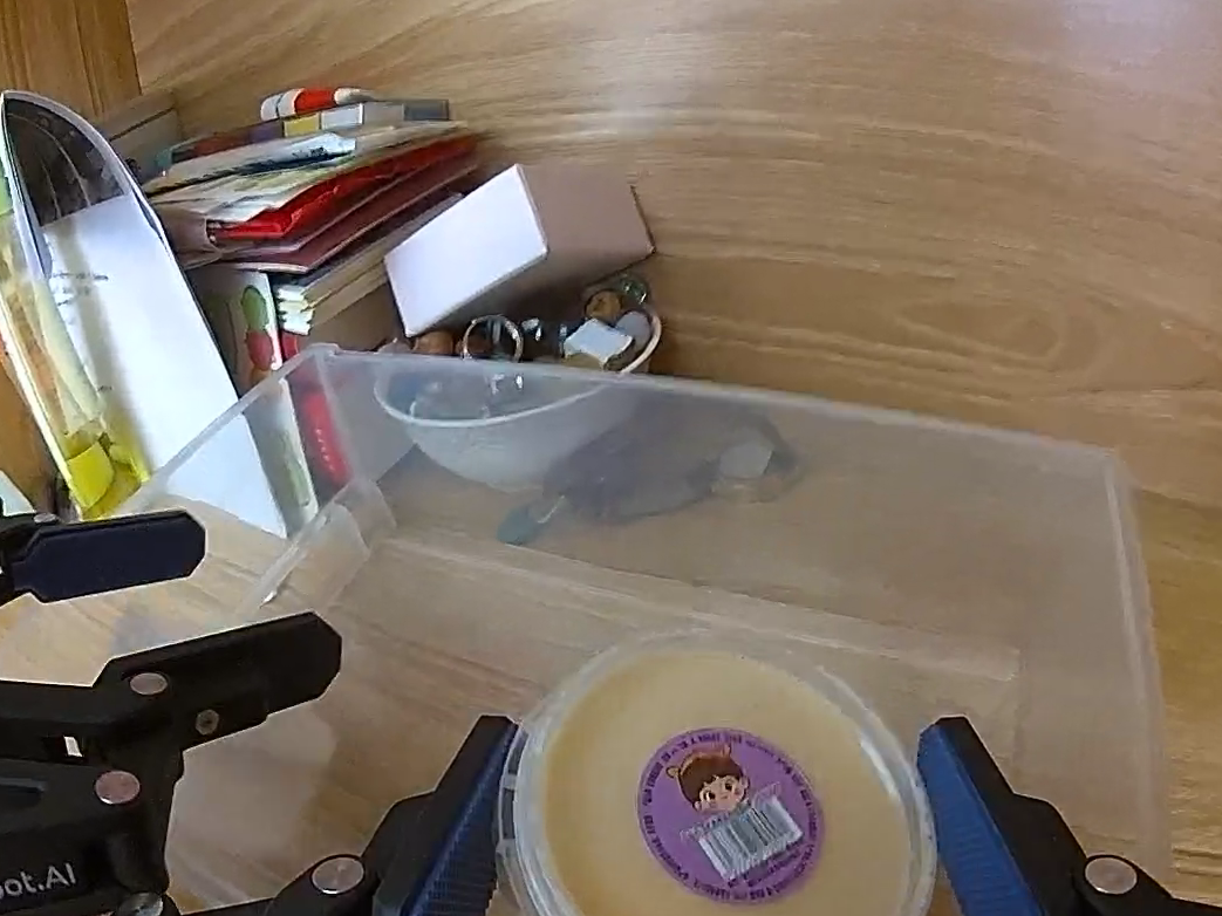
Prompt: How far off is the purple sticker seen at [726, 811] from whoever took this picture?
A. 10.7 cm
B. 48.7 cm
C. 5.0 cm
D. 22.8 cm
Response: A

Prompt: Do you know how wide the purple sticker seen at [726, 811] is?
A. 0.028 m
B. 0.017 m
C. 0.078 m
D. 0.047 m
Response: A

